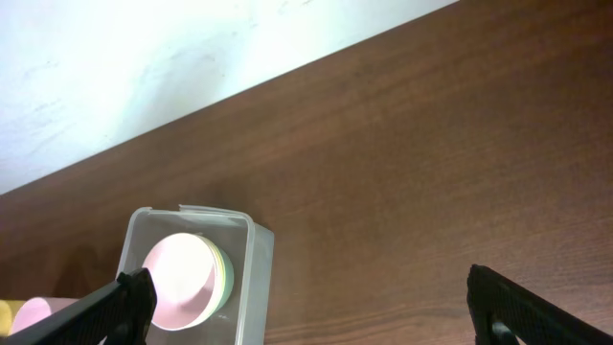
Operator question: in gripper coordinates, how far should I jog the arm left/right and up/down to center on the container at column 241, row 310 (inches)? 2.8 to the left, 8.7 down
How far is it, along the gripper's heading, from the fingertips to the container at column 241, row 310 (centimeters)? 18.4
